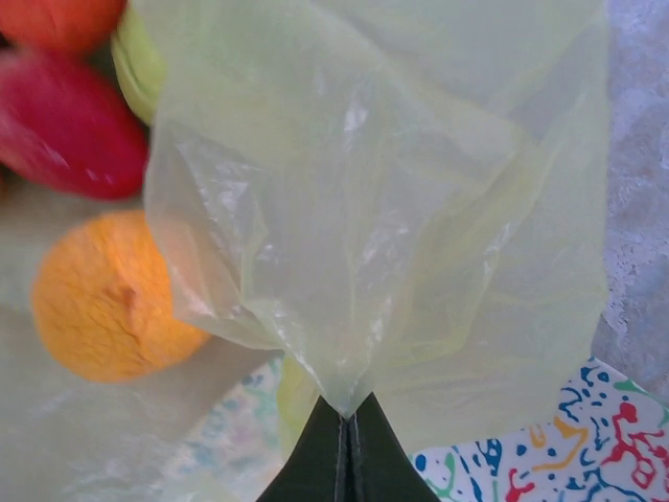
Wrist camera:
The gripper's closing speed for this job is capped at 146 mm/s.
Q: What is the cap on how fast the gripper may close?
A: The gripper's closing speed is capped at 146 mm/s.
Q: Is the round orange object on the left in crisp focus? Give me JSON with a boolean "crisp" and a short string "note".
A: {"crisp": false, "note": "The orange object looks soft and slightly blurred."}
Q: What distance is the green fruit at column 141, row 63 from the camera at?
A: 6.2 in.
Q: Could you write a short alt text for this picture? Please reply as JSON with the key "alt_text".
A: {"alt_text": "A dark gripper at a thin, pale yellow translucent plastic sheet, with colourful fruit-like objects to the left and a squiggle-patterned surface below."}
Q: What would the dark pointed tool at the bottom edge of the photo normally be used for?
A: It is a gripper, normally used for grasping and picking up objects.
